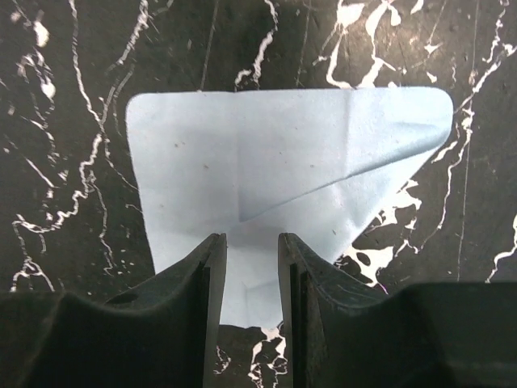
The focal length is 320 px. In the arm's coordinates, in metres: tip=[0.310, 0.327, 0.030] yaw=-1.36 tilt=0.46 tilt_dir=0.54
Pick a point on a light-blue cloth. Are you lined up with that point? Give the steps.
Light-blue cloth: at (252, 166)
Spot straight below the gripper: (246, 220)
Offset right in the picture ~ 0.003 m
Offset up in the picture ~ 0.029 m
Picture right, in the arm's axes = (cos(yaw), sin(yaw)) = (cos(-1.36), sin(-1.36)) = (0.209, -0.978)
Picture up, in the arm's axes = (-sin(yaw), cos(yaw)) = (0.978, 0.209)
Move = offset right * picture right + offset up * picture up = 0.003 * (0.209, -0.978) + 0.029 * (0.978, 0.209) = (0.029, 0.003) m
Target = tip + move = (0.310, 0.327) + (0.029, 0.003) = (0.339, 0.330) m
Length of the move = sqrt(0.029**2 + 0.003**2) = 0.029 m
Lined up (within 0.02 m)? 0.029 >= 0.02, so no
